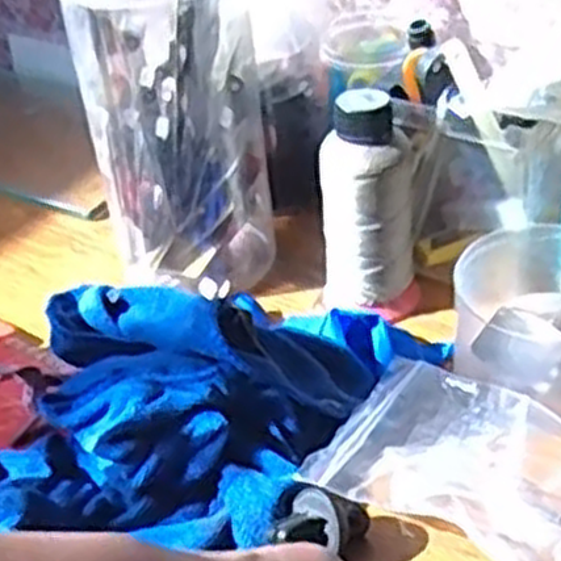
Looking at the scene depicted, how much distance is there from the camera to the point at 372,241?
56.0 centimetres

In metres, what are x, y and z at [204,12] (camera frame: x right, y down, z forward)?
(-0.039, -0.137, 0.543)

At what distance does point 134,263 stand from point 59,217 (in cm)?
11.7

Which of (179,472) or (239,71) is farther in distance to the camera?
(239,71)

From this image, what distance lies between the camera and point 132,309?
497mm

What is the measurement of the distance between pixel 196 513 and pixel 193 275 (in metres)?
0.195

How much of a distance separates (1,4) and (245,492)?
580 mm

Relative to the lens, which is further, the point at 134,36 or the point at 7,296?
the point at 7,296

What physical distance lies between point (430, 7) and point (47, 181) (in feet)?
1.129

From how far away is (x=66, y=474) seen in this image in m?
0.448

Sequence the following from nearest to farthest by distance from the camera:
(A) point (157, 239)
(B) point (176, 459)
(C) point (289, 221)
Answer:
(B) point (176, 459), (A) point (157, 239), (C) point (289, 221)

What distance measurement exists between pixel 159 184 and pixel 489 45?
8.67 inches

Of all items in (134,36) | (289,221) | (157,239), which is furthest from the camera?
(289,221)

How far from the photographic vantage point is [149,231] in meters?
0.601

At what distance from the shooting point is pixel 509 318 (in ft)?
1.583

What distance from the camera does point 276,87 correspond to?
65.7 centimetres

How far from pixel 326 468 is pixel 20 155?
489 millimetres

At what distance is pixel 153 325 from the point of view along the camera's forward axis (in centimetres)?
48.5

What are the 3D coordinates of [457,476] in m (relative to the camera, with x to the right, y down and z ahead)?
(0.080, 0.088, 0.447)

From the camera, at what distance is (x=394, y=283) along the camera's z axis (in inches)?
22.55

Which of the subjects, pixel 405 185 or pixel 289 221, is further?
pixel 289 221

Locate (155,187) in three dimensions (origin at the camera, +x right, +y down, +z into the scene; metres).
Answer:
(-0.071, -0.052, 0.590)

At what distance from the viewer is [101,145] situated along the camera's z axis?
0.588 meters
